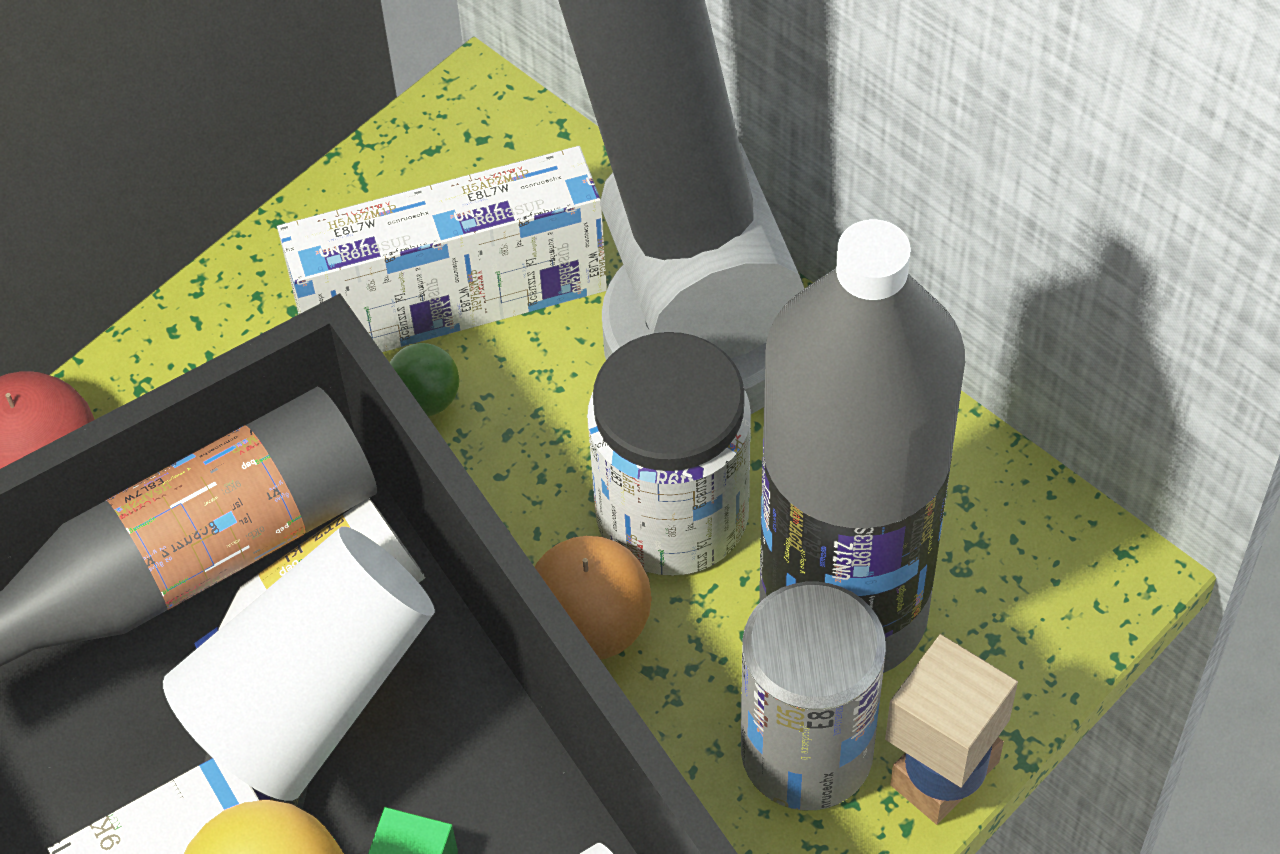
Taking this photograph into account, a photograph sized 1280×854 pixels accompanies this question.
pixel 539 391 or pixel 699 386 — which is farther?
pixel 539 391

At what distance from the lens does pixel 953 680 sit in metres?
1.196

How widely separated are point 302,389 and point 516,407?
13.5 centimetres

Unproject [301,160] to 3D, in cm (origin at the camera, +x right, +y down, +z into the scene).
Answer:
(-22.3, -17.6, 169.1)

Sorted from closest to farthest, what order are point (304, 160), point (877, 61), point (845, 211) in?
point (877, 61) < point (845, 211) < point (304, 160)

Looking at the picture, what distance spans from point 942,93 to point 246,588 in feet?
1.351

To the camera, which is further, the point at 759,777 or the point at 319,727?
the point at 759,777

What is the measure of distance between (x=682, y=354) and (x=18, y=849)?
0.409 m

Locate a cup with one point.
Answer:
(299, 663)

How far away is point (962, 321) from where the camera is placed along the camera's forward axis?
1347 mm

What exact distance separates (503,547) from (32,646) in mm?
225

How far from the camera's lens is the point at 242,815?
1.113 metres

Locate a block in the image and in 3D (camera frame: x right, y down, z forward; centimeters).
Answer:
(950,710), at (14.4, 13.1, 118.7)

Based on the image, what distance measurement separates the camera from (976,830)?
125.9 cm

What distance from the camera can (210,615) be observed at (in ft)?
4.366

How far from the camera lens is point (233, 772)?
1165 millimetres

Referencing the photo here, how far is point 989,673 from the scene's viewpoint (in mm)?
1197

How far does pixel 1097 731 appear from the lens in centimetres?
155.1

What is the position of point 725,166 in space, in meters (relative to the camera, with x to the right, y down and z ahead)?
(0.042, -0.127, 1.246)
